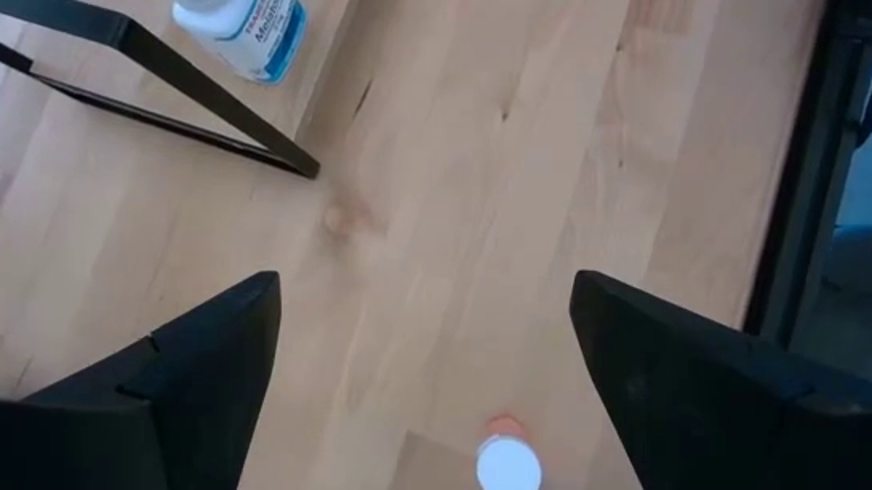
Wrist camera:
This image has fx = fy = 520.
1. How far to the side of the end effector does the white bottle at (x=237, y=7) lie (cm)?
left: 7.4 centimeters
2. You're looking through the wrist camera. How would you move to aim straight at the black frame rail at (x=74, y=18) (cm)?
left: 10.3 centimeters, up: 5.7 centimeters
3. How much further along its pointing direction must the tool tip go to reach the level of the white bottle at (x=237, y=7) (cm)?
roughly 15.8 centimeters
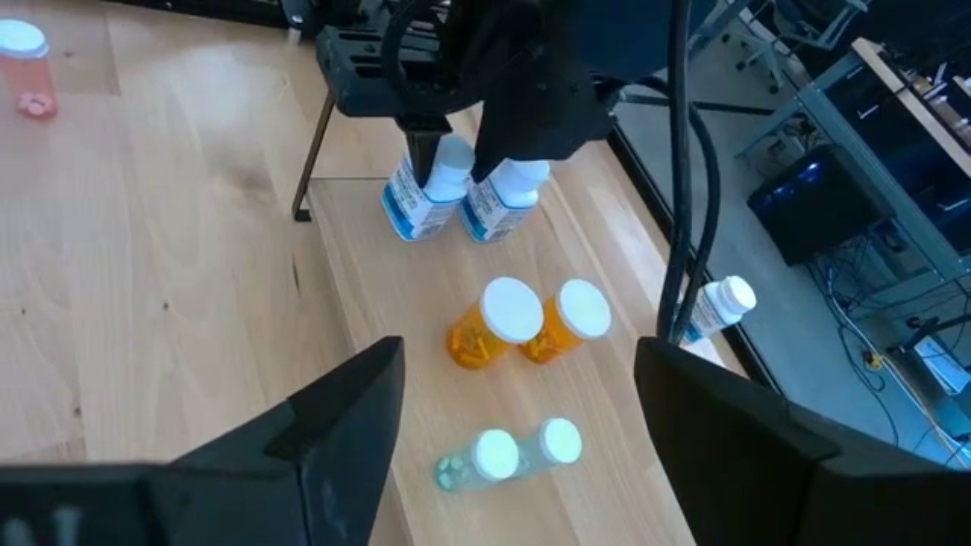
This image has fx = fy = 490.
4. How much further along its pointing direction must the tool tip go to reach the level of the round white cap at (x=510, y=305) (cm)?
roughly 19.6 centimeters
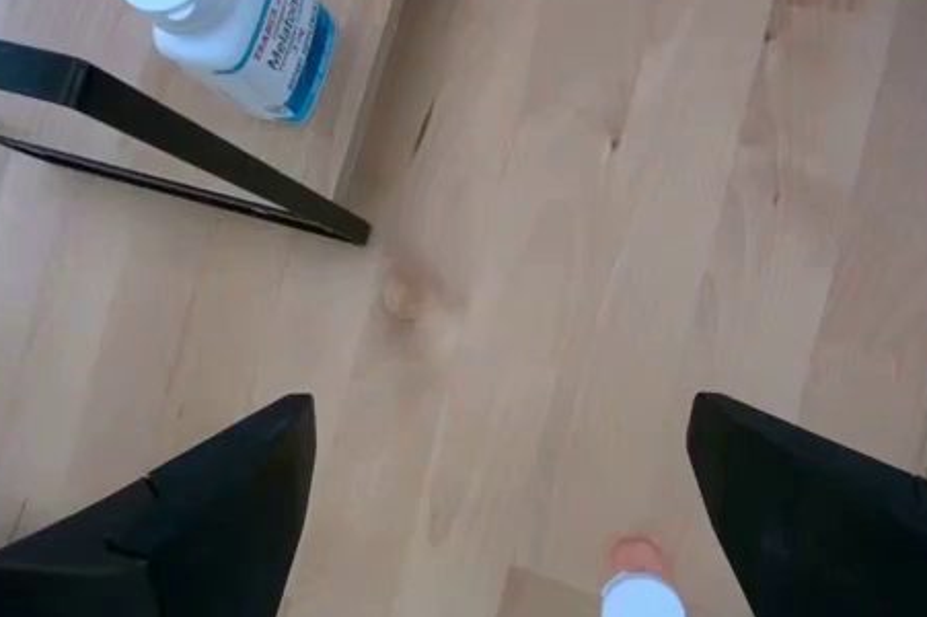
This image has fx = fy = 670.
5. How much further along its pointing direction must the tool tip go to reach the level of the white bottle at (x=229, y=1) (cm)?
roughly 13.9 centimeters
